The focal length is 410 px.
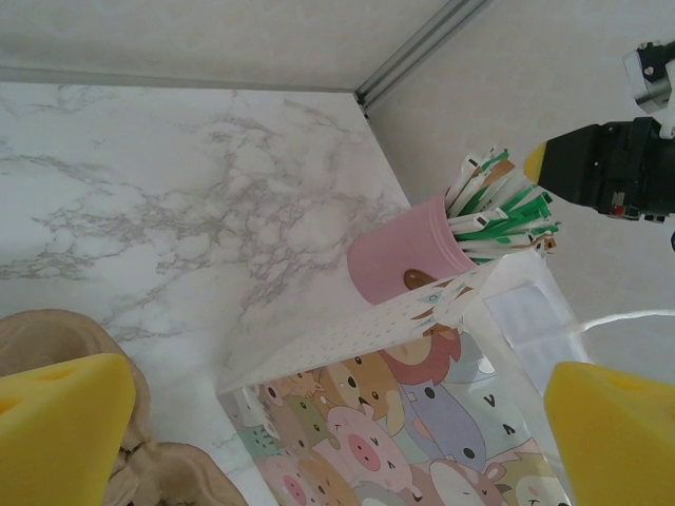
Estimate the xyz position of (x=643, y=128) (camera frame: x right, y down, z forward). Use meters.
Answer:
(0.209, -0.084, 0.278)

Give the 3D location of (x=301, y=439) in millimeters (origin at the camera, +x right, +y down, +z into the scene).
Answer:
(-26, 138, 302)

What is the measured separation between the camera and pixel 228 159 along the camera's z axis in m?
0.480

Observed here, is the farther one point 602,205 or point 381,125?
point 381,125

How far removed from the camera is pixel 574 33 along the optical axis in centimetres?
55.5

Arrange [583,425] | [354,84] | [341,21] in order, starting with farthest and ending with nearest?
[354,84] > [341,21] > [583,425]

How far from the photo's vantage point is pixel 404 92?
0.734m

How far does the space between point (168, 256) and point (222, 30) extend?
0.260 metres

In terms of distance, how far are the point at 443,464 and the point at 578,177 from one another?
9.08 inches

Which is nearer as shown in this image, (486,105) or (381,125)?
(486,105)

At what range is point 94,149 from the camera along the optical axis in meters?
0.382

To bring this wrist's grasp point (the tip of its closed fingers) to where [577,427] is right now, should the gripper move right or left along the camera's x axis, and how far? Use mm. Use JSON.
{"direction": "right", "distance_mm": 48}

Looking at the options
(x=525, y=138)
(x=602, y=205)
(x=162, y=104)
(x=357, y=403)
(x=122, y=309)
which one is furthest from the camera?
(x=525, y=138)

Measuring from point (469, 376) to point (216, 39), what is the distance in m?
0.451

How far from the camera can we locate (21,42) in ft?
1.174

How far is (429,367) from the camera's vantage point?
20.2cm

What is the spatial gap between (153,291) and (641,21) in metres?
0.647

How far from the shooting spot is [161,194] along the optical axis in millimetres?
409

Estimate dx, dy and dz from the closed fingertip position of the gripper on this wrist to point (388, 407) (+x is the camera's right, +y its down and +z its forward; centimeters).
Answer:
(2.8, 5.7, 13.3)

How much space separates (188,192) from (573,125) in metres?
0.528

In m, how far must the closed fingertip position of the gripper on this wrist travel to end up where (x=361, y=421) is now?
0.170

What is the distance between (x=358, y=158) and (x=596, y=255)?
0.383 metres

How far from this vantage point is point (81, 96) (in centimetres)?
39.3

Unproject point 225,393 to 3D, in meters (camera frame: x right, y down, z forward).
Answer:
(-0.096, 0.124, 0.358)

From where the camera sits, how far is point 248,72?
1.807 feet

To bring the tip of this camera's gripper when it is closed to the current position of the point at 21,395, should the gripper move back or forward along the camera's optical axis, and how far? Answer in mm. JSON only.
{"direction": "back", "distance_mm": 23}

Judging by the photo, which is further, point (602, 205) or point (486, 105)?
point (486, 105)
